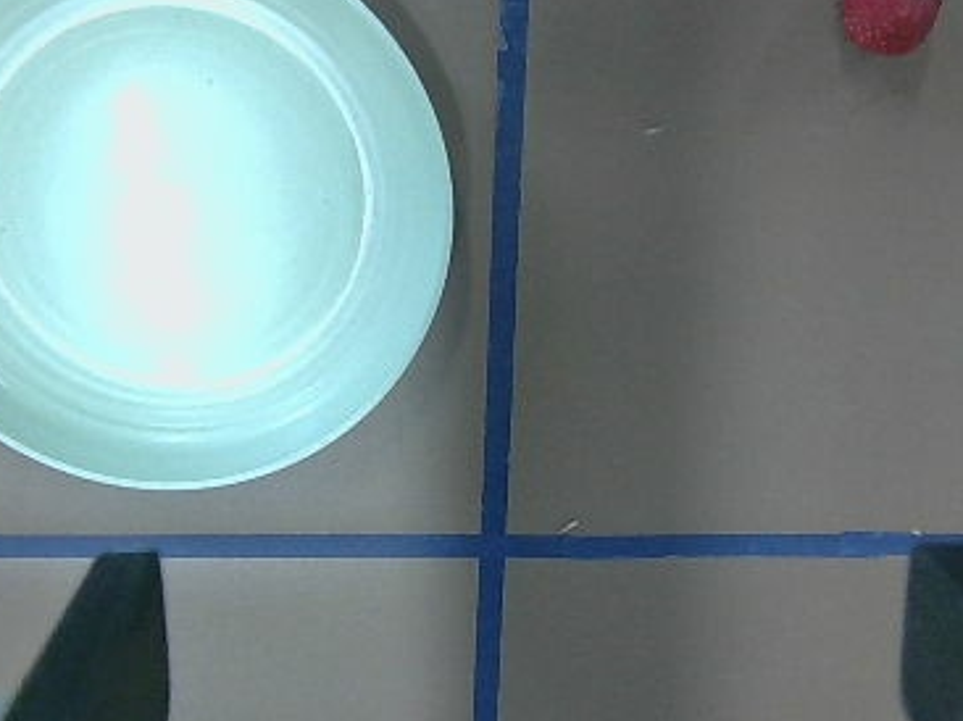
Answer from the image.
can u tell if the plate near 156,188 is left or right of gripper Left.
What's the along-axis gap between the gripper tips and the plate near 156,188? Around 270 millimeters.
